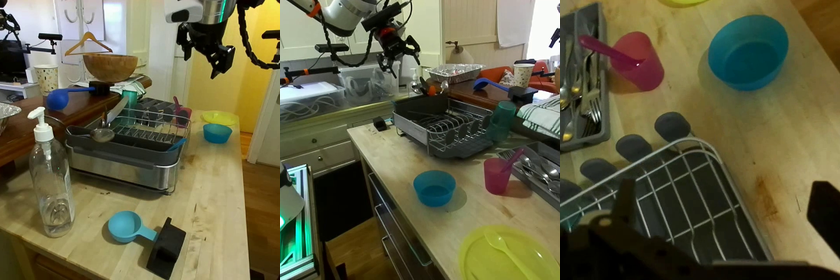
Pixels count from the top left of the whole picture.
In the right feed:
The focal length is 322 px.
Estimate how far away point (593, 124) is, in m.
0.580
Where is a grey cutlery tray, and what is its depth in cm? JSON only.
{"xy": [566, 147], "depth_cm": 58.0}
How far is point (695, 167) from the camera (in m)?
0.459
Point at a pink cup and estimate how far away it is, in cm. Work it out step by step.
Position in the image: (646, 79)
Edges: (622, 36), (650, 90)
Apparent size = sqrt((650 - 622)^2 + (90 - 36)^2) = 61 px
True size ≈ 10.2 cm
Depth = focal length * true size / apparent size = 322 * 10.2 / 61 = 53.8 cm
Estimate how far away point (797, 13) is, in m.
0.519
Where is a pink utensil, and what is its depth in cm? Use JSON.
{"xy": [603, 48], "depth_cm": 52.8}
